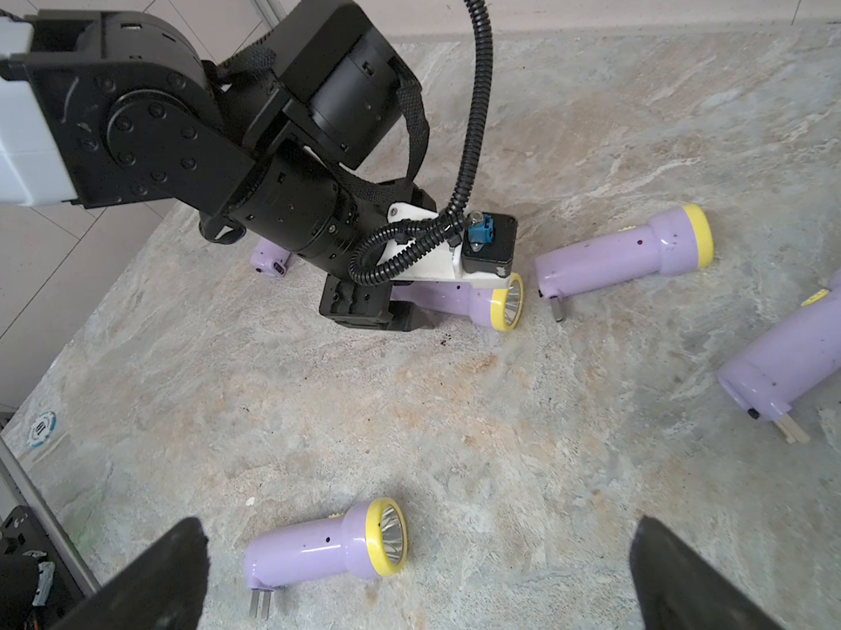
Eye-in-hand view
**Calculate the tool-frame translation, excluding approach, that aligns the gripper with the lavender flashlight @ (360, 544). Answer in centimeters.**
Left 3.6 centimeters, down 18.6 centimeters

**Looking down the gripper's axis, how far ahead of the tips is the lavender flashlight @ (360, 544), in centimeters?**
Approx. 12.8 centimeters

